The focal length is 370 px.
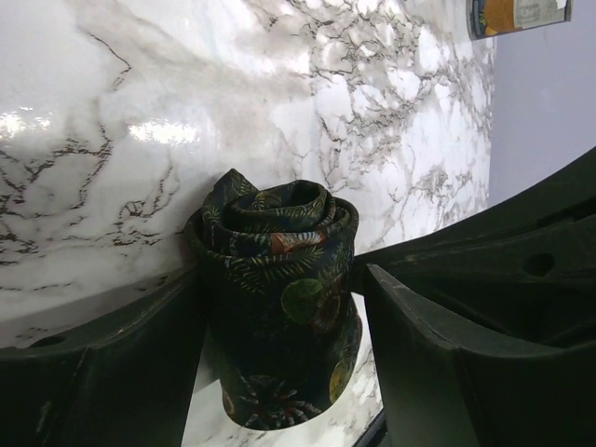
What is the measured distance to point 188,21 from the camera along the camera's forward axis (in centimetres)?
13.7

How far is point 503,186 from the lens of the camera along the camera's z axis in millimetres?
712

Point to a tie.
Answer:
(279, 298)

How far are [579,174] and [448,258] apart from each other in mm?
51

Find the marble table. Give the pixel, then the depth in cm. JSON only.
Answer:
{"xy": [186, 112], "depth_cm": 14.0}

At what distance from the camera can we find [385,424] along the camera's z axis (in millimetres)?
328

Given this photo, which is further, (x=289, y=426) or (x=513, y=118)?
(x=513, y=118)

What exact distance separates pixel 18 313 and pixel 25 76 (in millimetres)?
65

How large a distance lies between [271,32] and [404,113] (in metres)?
0.179

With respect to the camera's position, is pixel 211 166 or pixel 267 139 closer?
pixel 211 166

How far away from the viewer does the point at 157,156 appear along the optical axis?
0.132 meters

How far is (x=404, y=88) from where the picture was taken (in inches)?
12.38

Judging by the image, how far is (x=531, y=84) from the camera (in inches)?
26.10

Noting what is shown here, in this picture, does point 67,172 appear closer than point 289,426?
Yes

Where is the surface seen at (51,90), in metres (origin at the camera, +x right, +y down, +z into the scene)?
(-0.071, -0.039, 0.103)

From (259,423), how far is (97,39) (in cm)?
14.3

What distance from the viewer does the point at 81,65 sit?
0.357 feet

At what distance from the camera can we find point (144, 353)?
0.287 feet

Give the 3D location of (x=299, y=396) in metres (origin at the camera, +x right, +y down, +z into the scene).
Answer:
(0.000, 0.063, 0.135)
